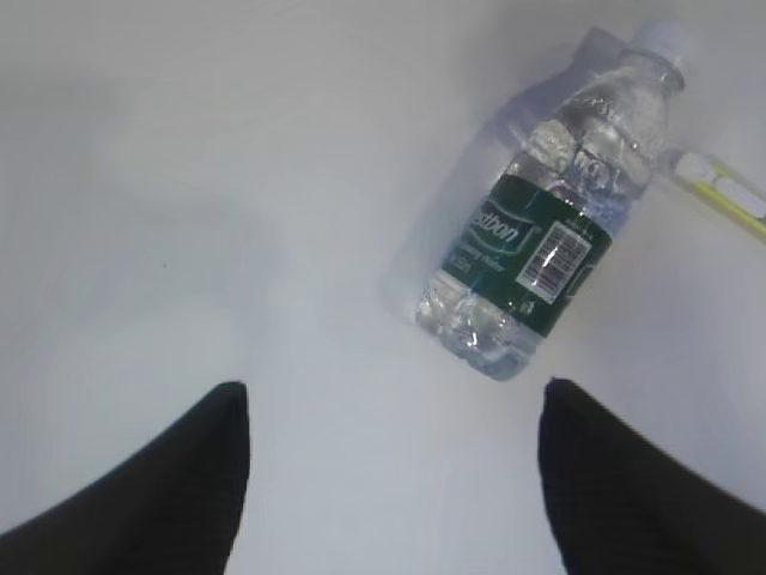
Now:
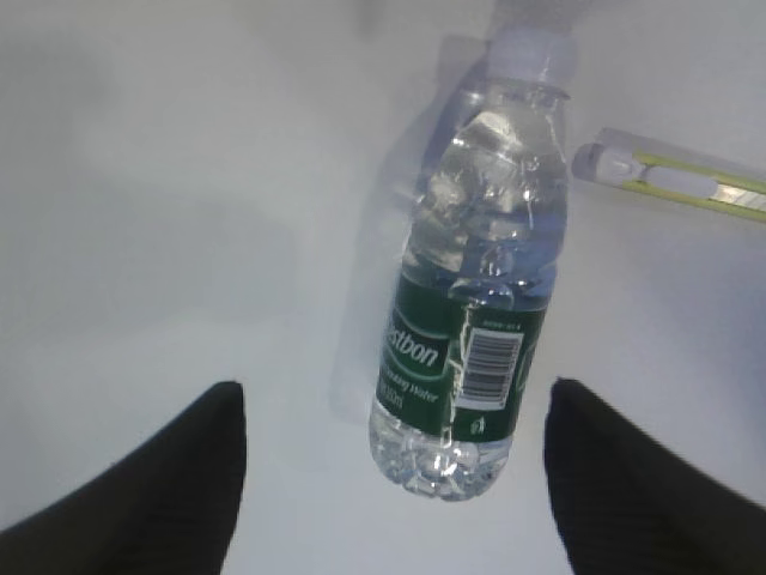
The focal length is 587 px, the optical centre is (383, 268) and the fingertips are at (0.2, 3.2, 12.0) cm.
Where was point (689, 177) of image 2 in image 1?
[750, 196]
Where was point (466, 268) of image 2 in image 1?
[567, 174]
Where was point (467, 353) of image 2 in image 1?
[543, 240]
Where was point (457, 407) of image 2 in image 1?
[517, 283]
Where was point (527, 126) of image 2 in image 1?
[649, 92]
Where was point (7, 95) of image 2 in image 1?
out of view
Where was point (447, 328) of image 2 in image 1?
[534, 215]
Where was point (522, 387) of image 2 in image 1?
[569, 298]
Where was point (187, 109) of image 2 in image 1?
out of view
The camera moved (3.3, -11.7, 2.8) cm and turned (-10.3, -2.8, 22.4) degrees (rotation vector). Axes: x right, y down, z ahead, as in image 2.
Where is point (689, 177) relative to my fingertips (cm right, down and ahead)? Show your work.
Same point in image 1: (750, 196)
Lens distortion: small
With the camera's turn undone = (750, 196) rotated by (10.3, 2.8, -22.4) degrees = (733, -73)
Disparity in y = -73 - 177 = -250 px
Pixels from centre = -73 - 268 = -341 px
Depth = (focal length · move down - pixels from centre · move ahead) / disparity = (587 · (-11.7) - (-341) · 2.8) / (-250) = (-6867.9 - (-954.8)) / (-250) = -5913.1 / (-250) = 23.7 cm
Right of the camera ≈ 12.2 cm
Down from the camera ≈ -3.6 cm
Offset = (right, down, depth) - fingertips = (12.2, -3.6, 23.7) - (0.2, 3.2, 12.0) = (12.0, -6.8, 11.7) cm
Is that point where the fingertips would close? no
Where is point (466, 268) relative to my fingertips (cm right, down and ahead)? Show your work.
Same point in image 1: (567, 174)
Lens distortion: small
With the camera's turn undone = (567, 174) rotated by (10.3, 2.8, -22.4) degrees = (535, -14)
Disparity in y = -14 - 268 = -282 px
Pixels from centre = -14 - 268 = -282 px
Depth = (focal length · move down - pixels from centre · move ahead) / disparity = (587 · (-11.7) - (-282) · 2.8) / (-282) = (-6867.9 - (-789.6)) / (-282) = -6078.3 / (-282) = 21.6 cm
Right of the camera = (x - centre x) · depth / focal length = (466 - 383) · 21.6 / 587 = 3.1 cm
Down from the camera = (y - centre y) · depth / focal length = (268 - 268) · 21.6 / 587 = 0.0 cm
Offset = (right, down, depth) - fingertips = (3.1, 0.0, 21.6) - (0.2, 3.2, 12.0) = (2.9, -3.2, 9.6) cm
Is that point where the fingertips would close? no
